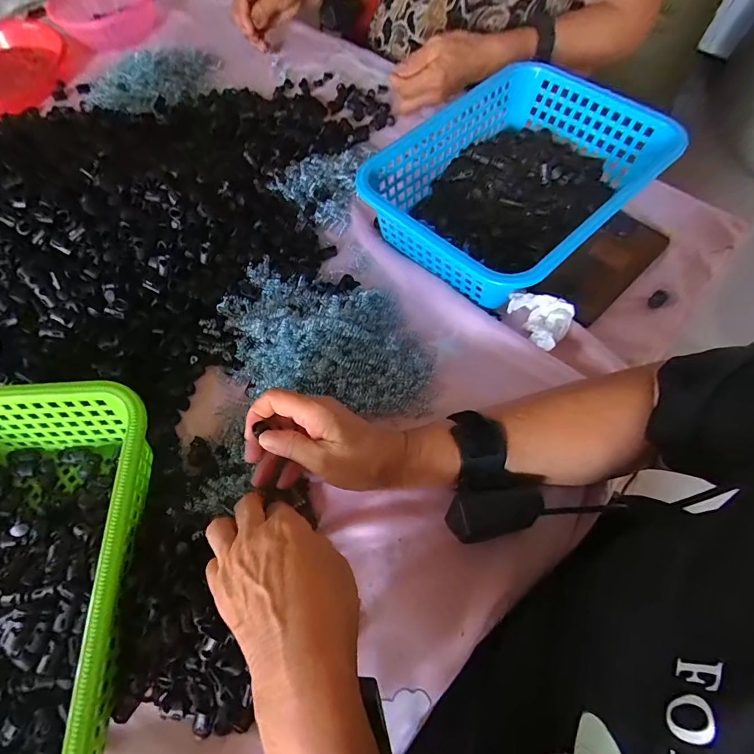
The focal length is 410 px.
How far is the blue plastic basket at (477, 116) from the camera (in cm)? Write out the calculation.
Edge pixels: (418, 265), (612, 90)
Physical size ≈ 28.6 cm
Size in pixels = √((612 − 418)² + (265 − 90)²) = 261 px
Depth = focal length × physical size ÷ size in pixels = 410 × 28.6 ÷ 261 = 44.9 cm
